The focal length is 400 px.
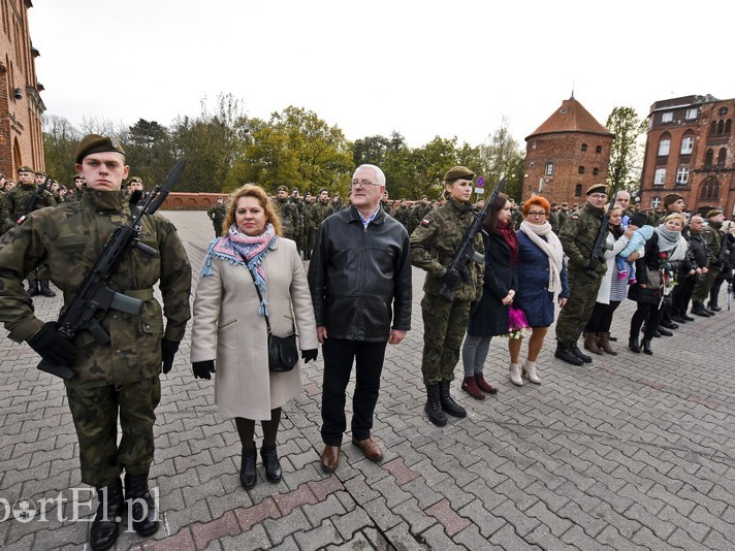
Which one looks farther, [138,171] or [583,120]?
[583,120]

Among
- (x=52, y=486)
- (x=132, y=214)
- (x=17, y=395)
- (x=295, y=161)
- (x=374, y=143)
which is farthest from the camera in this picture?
(x=374, y=143)

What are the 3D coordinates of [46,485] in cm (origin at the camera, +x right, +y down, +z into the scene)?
(-223, 146, 285)

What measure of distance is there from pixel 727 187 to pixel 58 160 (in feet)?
228

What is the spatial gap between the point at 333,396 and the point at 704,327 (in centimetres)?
821

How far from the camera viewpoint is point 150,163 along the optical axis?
4286 centimetres

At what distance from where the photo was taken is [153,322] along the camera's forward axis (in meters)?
2.38

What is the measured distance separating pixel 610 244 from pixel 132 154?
154 feet

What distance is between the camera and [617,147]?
52858 mm

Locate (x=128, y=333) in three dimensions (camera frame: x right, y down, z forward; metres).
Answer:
(-1.34, 0.33, 2.28)

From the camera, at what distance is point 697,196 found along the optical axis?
48.9 meters

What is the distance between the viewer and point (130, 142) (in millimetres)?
47542

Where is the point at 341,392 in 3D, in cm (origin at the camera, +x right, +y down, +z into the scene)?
(-20, 89, 310)

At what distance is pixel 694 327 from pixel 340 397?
795 centimetres

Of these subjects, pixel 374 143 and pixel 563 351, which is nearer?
pixel 563 351

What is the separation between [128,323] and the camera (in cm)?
229

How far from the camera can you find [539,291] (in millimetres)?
4542

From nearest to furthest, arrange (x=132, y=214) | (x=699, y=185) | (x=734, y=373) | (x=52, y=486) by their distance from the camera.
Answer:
(x=132, y=214) < (x=52, y=486) < (x=734, y=373) < (x=699, y=185)

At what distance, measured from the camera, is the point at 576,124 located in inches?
2037

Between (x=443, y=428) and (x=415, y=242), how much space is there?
5.77ft

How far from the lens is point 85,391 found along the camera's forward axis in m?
2.24

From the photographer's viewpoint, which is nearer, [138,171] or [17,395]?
[17,395]

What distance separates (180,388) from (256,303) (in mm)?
2374
